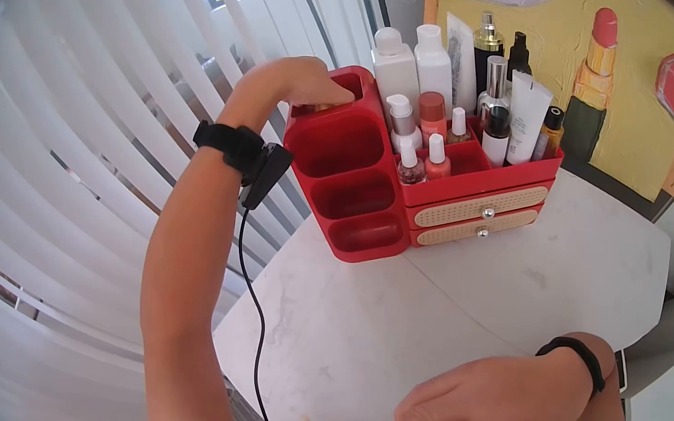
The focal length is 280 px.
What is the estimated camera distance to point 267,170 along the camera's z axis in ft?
0.891

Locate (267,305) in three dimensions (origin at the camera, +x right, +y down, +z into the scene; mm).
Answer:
(-125, 167, 473)

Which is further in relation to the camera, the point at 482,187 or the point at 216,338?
the point at 216,338

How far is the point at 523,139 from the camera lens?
0.265 metres

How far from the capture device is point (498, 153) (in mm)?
298

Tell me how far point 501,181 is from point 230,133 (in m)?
0.302

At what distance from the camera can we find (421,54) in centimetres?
28.8

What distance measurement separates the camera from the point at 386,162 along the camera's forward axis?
0.342 metres

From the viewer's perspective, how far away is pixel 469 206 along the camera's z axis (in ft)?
1.116

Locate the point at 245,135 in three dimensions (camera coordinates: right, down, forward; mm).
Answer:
(-77, -62, 222)

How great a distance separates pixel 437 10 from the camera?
660 mm

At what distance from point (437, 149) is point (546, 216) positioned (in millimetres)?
282

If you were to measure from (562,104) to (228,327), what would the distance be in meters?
0.939

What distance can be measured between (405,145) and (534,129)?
15.1 centimetres

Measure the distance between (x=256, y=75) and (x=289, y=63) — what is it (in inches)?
1.42

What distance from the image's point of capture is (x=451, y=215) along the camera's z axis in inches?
13.93

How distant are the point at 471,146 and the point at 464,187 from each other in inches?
2.16

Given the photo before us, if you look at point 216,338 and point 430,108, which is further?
point 216,338

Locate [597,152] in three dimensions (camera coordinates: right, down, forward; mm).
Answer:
(674, -165, 497)

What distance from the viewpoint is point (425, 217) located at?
35.6 cm
